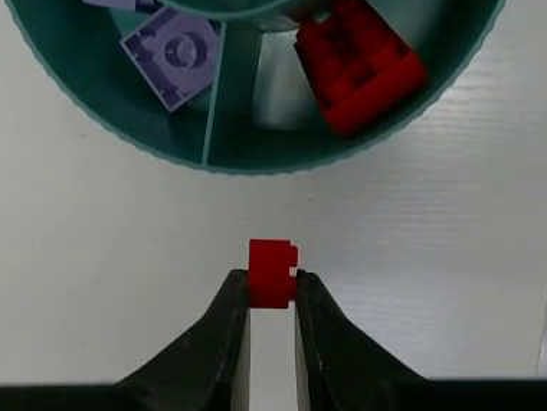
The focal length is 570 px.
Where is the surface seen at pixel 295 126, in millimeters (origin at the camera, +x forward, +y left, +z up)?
(241, -10, 34)

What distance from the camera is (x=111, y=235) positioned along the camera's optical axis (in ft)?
0.924

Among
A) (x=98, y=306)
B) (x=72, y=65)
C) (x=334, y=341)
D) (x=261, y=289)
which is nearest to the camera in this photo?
(x=334, y=341)

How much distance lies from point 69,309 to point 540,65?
253 mm

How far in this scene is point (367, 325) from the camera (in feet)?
0.910

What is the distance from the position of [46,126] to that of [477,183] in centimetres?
20.2

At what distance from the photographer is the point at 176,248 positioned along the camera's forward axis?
279mm

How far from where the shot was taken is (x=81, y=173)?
27.5 centimetres

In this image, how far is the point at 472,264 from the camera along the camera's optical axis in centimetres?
26.4

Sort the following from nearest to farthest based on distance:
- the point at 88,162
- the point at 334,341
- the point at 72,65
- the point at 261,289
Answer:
the point at 334,341 < the point at 261,289 < the point at 72,65 < the point at 88,162

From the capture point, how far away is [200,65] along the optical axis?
21.2cm

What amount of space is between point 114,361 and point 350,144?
200 mm

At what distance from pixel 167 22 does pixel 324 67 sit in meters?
0.068

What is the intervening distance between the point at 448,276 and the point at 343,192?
64 mm

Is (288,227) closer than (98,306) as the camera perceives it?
Yes

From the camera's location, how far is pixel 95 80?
0.189 meters

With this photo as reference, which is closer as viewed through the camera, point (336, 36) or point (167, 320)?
point (336, 36)

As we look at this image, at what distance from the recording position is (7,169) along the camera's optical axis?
0.280 m

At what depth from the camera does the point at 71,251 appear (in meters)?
0.287

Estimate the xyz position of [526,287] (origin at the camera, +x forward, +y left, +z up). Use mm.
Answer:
(264, -119, -39)

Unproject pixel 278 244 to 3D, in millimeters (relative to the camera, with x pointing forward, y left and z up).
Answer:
(135, -1, -9)

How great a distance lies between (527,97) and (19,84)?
0.757ft
